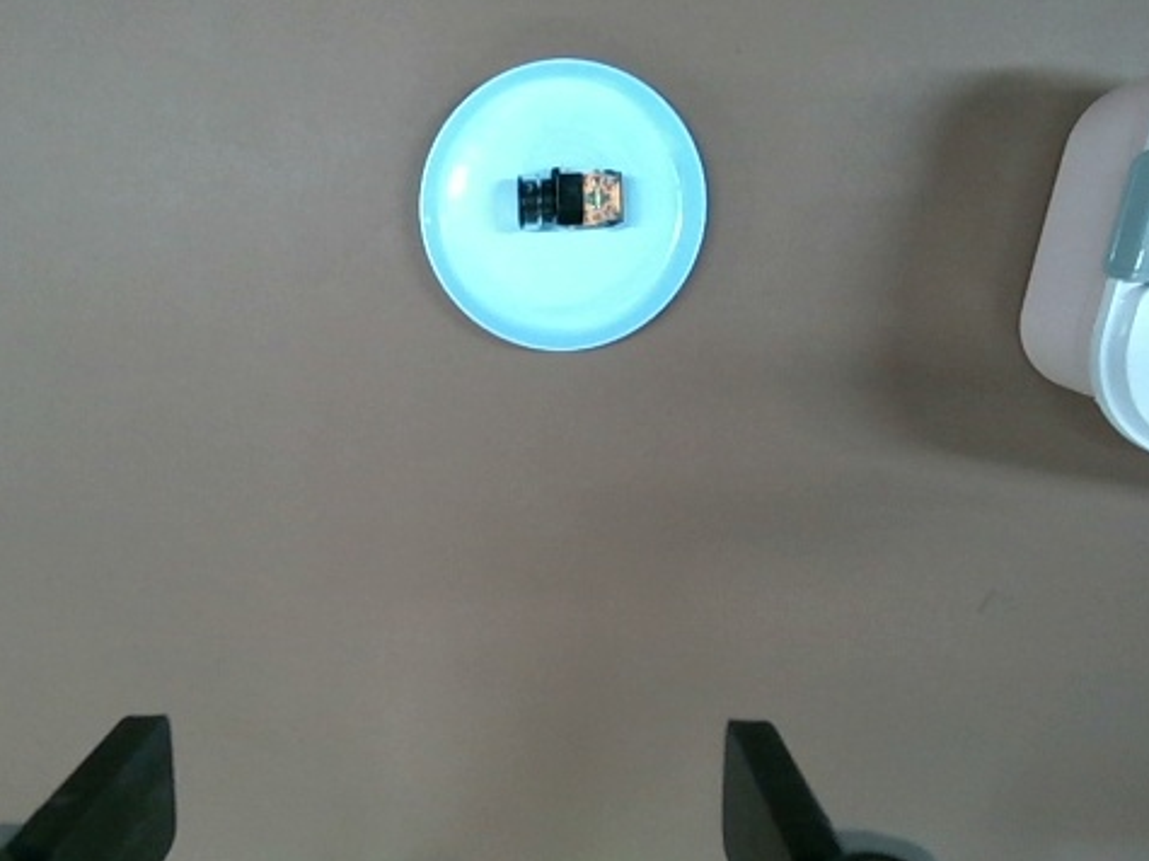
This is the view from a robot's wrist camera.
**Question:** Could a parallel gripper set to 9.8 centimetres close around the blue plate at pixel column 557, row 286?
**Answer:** no

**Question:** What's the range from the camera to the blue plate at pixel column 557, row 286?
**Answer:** 63.0 centimetres

